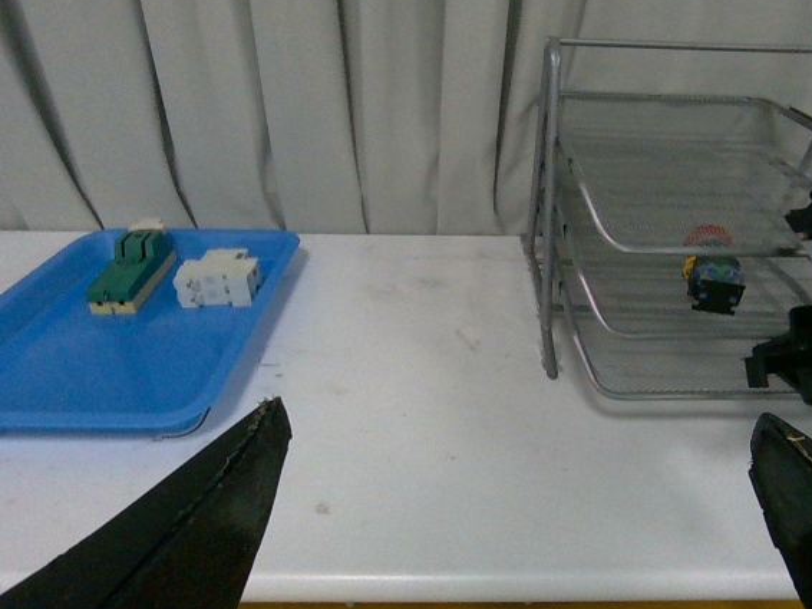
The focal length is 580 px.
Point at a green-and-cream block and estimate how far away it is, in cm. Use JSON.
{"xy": [129, 267], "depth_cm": 60.9}
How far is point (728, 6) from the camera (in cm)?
58.5
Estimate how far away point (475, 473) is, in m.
0.41
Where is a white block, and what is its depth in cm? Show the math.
Pixel: (215, 280)
Edge pixels: (174, 279), (260, 277)
Size in pixels = sqrt((260 - 174)^2 + (279 - 277)^2) = 86 px
Real size: about 8.4 cm
Depth = focal length * real size / size in pixels = 580 * 8.4 / 86 = 56.7 cm
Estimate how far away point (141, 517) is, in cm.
7.0
